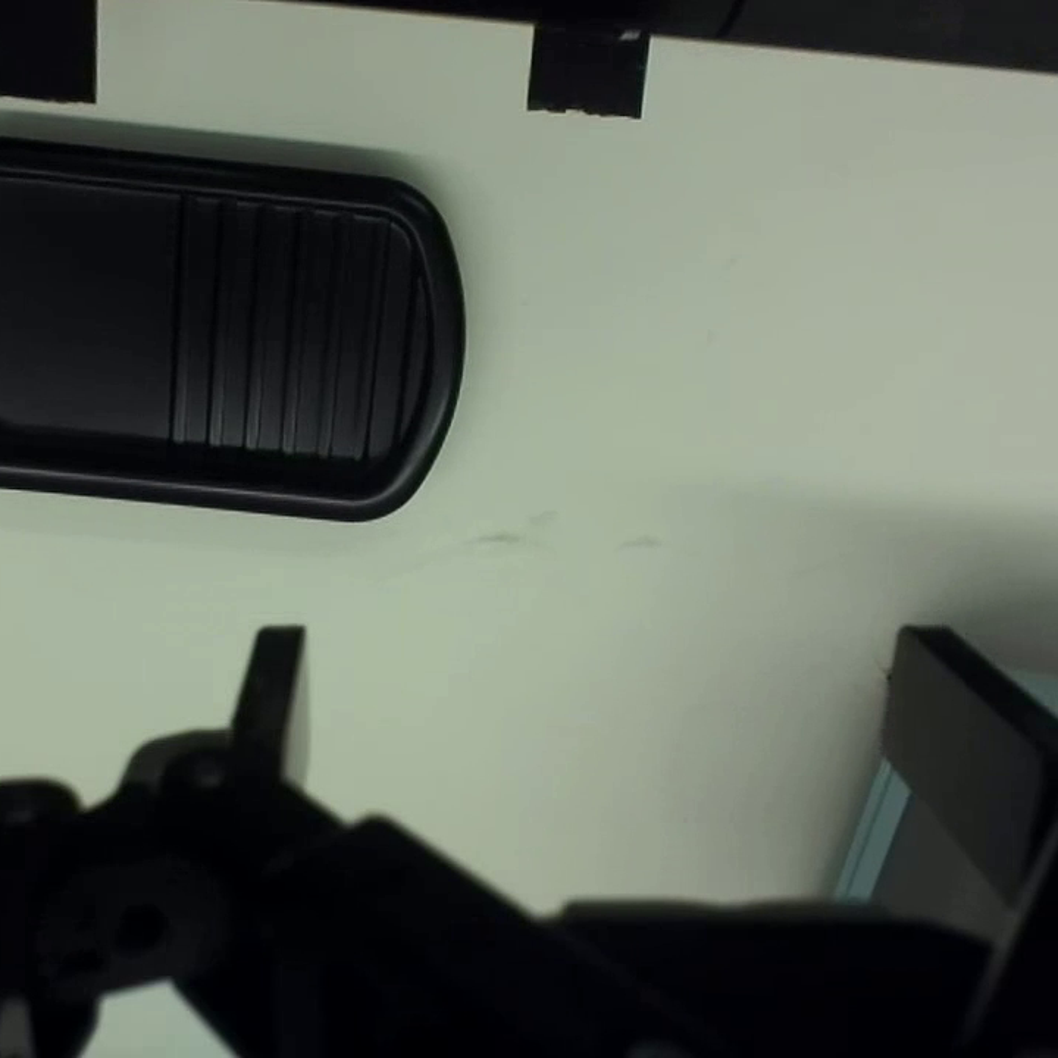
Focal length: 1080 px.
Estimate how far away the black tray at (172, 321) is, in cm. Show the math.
Physical size ≈ 15.3 cm
Edge pixels: (153, 500), (185, 159)
Size in pixels = sqrt((185 - 153)^2 + (500 - 159)^2) = 342 px
Distance = focal length * physical size / size in pixels = 1080 * 15.3 / 342 = 48.3 cm
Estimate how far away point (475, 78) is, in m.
0.47
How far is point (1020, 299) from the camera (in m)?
0.49
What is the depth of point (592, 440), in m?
0.52
